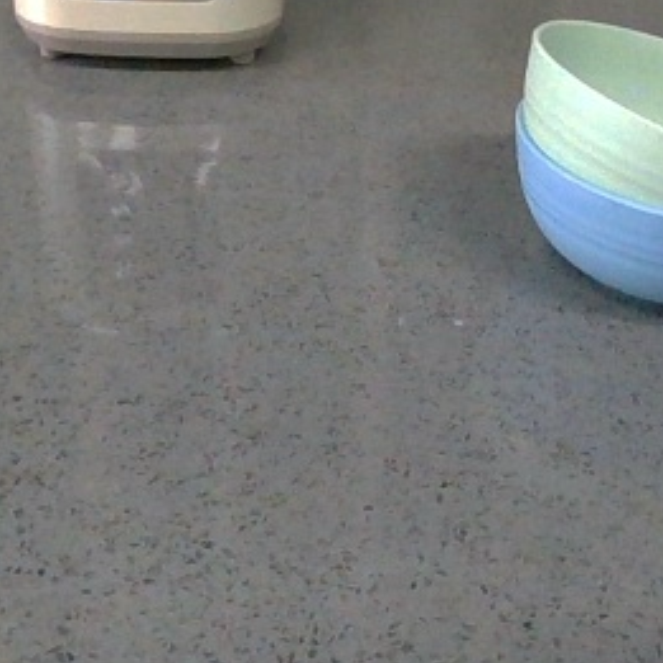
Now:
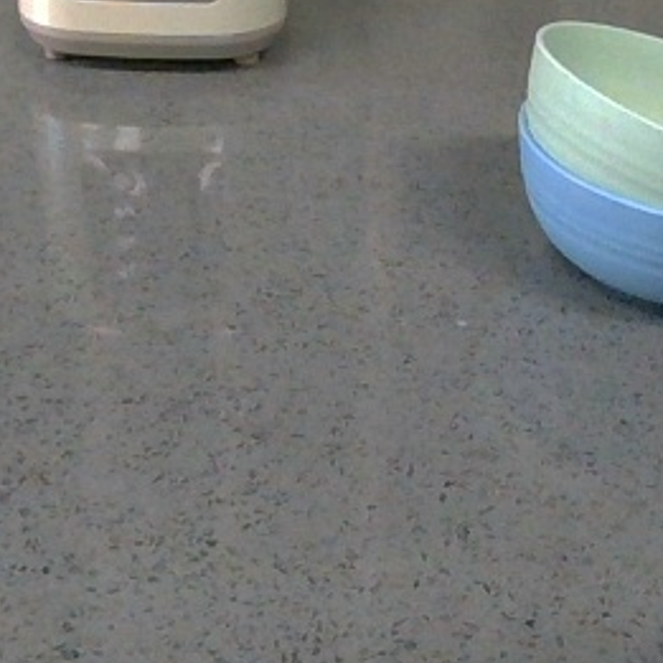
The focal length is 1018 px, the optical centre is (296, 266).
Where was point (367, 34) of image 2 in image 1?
[363, 32]
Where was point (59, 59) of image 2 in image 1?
[55, 58]
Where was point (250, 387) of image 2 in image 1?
[246, 387]
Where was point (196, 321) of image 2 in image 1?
[192, 321]
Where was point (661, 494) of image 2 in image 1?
[659, 494]
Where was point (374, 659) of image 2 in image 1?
[371, 661]
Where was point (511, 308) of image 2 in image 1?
[508, 308]
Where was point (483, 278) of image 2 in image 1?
[480, 277]
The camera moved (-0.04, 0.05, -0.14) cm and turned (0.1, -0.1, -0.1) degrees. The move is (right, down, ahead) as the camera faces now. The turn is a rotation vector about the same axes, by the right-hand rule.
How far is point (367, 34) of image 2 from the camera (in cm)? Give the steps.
Match in image 1: (363, 32)
Lens distortion: small
Corrected for the turn = (363, 32) rotated by (-0.1, 0.1, 0.1) degrees = (365, 34)
Parallax in x = 365 − 367 = -2 px, too small to triangulate
Depth by eye ≈ 63.8 cm
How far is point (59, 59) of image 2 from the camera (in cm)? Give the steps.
Match in image 1: (55, 58)
Lens distortion: small
Corrected for the turn = (55, 58) rotated by (-0.1, 0.1, 0.1) degrees = (57, 60)
Parallax in x = 57 − 59 = -2 px, too small to triangulate
Depth by eye ≈ 57.9 cm
